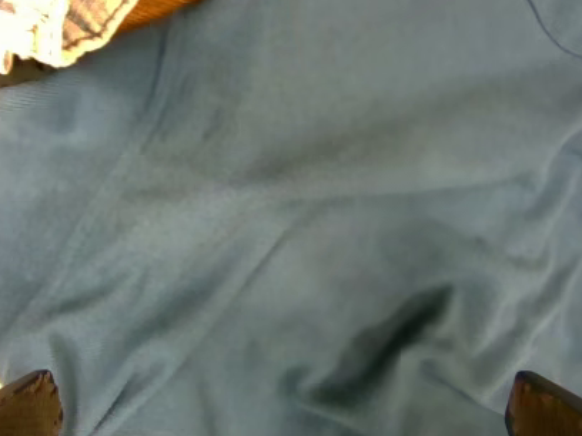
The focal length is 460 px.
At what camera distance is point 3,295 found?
8.65 inches

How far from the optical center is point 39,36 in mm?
124

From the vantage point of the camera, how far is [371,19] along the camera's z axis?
0.248m

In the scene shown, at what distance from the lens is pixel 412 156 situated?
270 millimetres

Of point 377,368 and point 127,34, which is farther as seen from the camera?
point 377,368

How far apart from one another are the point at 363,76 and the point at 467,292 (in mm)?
154

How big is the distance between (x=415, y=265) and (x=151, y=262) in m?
0.156

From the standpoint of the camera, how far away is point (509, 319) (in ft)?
1.035

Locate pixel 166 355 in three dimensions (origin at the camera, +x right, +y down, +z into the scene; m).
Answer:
(-0.068, 0.075, 0.249)

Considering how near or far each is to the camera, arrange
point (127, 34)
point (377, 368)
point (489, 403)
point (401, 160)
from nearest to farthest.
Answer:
point (127, 34) → point (401, 160) → point (377, 368) → point (489, 403)

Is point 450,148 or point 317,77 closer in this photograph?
point 317,77

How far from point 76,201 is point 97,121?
4.0 centimetres

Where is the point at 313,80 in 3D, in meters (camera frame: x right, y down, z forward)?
(0.012, -0.072, 0.245)

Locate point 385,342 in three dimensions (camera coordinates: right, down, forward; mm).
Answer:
(59, 78, 289)

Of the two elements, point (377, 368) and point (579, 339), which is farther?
point (579, 339)

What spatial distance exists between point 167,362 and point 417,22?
9.10 inches

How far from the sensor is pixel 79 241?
225mm

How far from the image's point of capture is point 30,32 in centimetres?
12.2

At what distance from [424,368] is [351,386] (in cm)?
5.2

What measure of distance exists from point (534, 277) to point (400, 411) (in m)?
0.129

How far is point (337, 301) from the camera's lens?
0.896ft

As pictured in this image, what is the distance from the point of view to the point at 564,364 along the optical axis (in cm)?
33.9

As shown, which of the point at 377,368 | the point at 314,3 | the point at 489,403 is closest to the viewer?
the point at 314,3
